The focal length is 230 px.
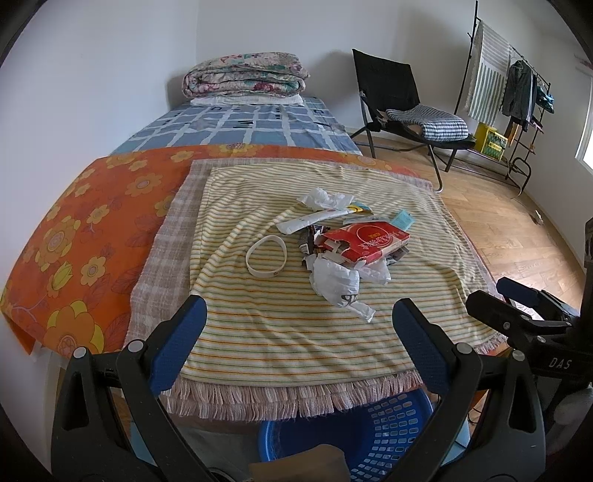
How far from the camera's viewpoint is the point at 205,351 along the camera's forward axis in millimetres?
218

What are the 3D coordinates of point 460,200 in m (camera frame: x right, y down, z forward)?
(1.091, -0.224, 1.231)

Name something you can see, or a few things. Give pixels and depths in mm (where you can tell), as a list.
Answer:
- long white wrapper (315, 218): 373 mm
- orange flowered sheet (81, 230)
- blue perforated basket (371, 441)
- white ring-shaped band (267, 256)
- checked fringed cloth (166, 244): 322 mm
- blue checked cover (251, 125): 845 mm

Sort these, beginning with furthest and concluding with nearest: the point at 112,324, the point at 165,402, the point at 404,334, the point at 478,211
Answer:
the point at 478,211 → the point at 112,324 → the point at 165,402 → the point at 404,334

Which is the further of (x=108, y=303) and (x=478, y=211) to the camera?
(x=478, y=211)

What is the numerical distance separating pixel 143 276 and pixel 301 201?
287 millimetres

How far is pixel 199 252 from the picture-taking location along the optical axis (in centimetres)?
31.1

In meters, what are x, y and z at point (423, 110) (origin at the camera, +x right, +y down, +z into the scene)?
(0.814, -0.796, 1.156)

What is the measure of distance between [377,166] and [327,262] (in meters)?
0.514

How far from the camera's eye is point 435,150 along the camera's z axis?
1768 millimetres

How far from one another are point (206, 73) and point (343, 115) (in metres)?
1.161

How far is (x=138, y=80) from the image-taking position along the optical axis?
2.290ft

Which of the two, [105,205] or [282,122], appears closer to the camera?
[105,205]

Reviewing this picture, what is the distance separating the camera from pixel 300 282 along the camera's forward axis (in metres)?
0.302

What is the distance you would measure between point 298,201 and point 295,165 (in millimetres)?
138

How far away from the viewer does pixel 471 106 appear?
1207 millimetres

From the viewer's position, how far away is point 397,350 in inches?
9.58

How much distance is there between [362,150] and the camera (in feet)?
4.943
